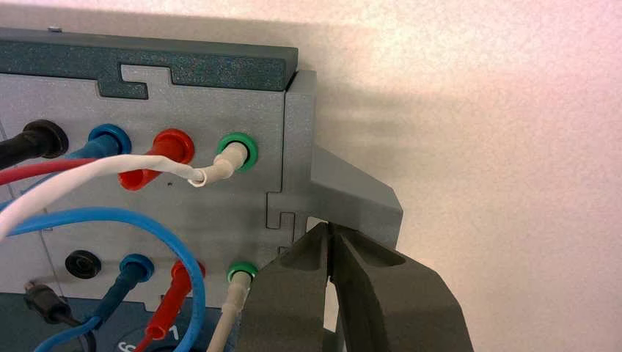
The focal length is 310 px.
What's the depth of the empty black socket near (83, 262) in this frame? 141 mm
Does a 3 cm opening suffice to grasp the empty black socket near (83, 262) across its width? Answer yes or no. yes
